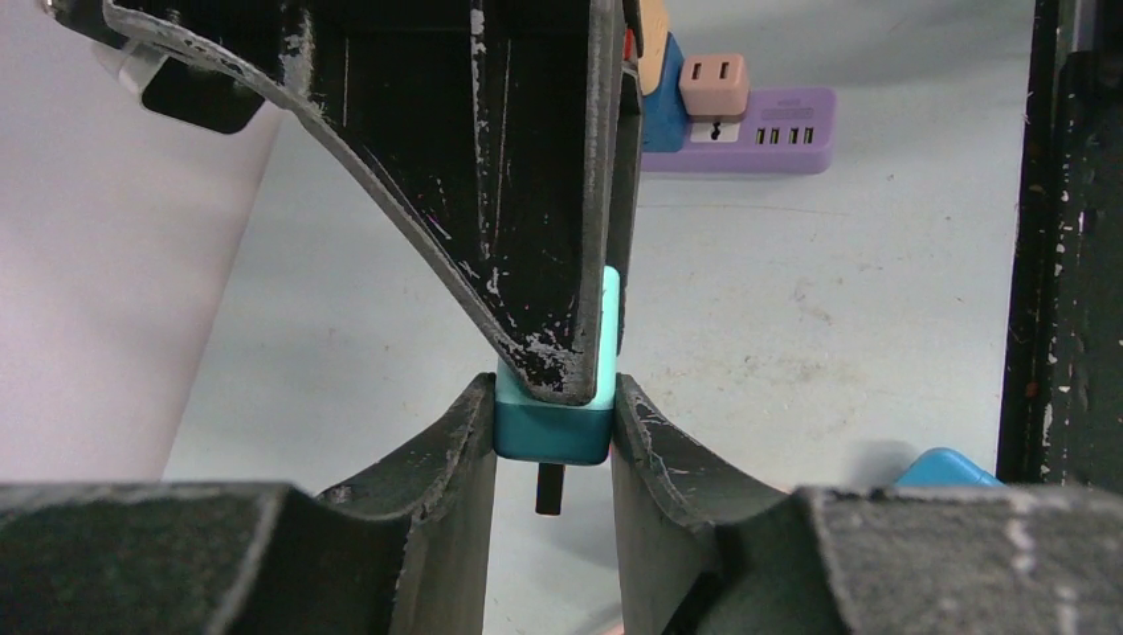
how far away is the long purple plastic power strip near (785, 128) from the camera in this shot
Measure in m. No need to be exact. Around 0.39 m.
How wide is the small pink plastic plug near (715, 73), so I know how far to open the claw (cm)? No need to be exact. Around 4 cm.
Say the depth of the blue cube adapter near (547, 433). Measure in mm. Around 127 mm.
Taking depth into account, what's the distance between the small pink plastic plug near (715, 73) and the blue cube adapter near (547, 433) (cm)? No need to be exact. Around 32 cm.
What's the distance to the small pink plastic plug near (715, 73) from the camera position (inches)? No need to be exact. Around 15 in.
